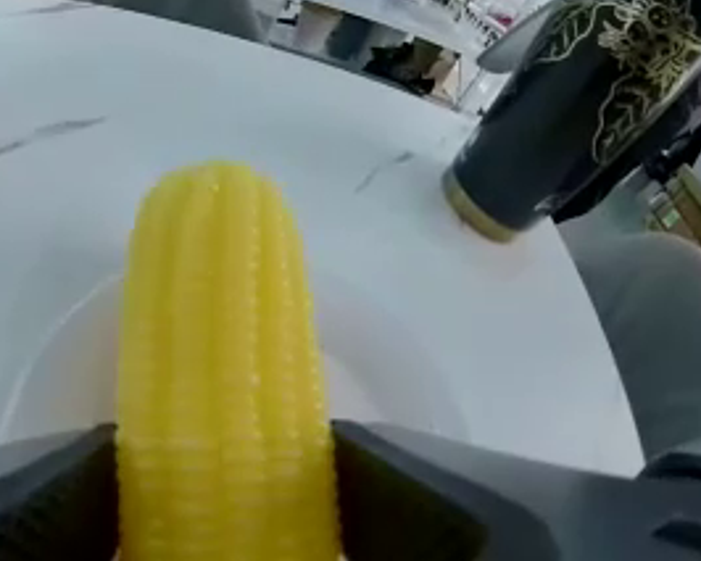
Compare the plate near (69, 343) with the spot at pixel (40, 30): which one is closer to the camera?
plate near (69, 343)
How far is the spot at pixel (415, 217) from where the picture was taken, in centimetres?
23.3
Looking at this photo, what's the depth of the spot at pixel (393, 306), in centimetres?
18.5
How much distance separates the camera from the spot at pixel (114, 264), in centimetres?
12.6
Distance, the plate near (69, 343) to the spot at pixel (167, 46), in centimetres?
21.7
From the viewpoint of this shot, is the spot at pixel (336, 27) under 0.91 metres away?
no
